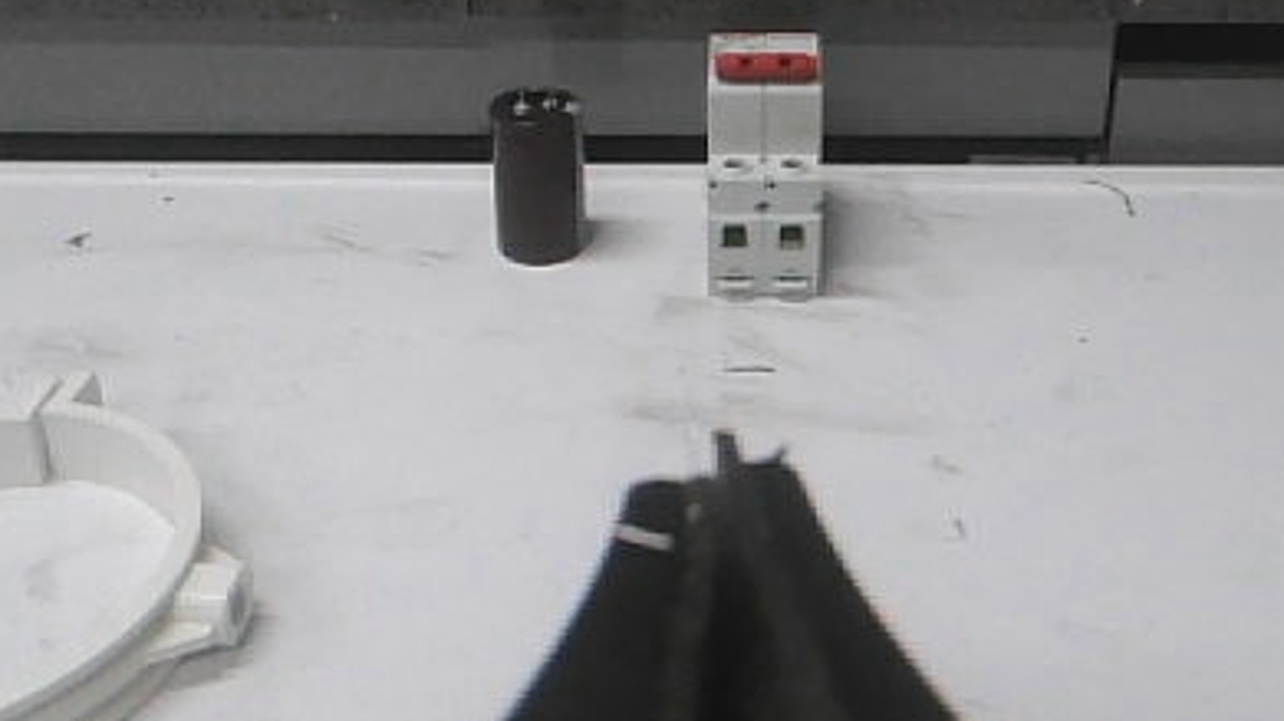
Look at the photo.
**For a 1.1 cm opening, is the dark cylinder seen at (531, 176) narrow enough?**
No

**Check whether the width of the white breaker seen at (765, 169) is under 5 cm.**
Yes

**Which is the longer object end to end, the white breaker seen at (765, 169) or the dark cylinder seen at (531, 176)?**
The white breaker

